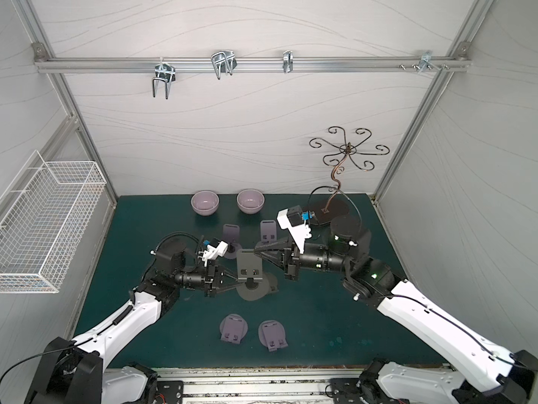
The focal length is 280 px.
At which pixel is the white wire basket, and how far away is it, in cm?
(31, 236), 70.4 cm
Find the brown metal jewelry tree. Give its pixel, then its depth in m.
(328, 210), 1.166 m
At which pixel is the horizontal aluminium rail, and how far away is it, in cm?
(41, 64), 78.2 cm
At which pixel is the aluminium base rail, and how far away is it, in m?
(209, 392), 0.764 m
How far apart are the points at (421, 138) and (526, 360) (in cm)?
81.6
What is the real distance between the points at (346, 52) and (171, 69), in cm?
52.0
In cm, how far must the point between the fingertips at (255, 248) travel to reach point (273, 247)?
4.9
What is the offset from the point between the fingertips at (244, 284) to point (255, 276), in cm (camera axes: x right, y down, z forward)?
2.4, -3.0, -5.3
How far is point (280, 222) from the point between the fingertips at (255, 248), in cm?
10.4
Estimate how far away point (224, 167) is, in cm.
114.0
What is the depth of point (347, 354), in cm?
81.0
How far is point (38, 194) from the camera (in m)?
0.751
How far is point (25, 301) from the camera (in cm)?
73.5
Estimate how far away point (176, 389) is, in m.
0.755
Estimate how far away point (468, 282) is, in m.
0.779
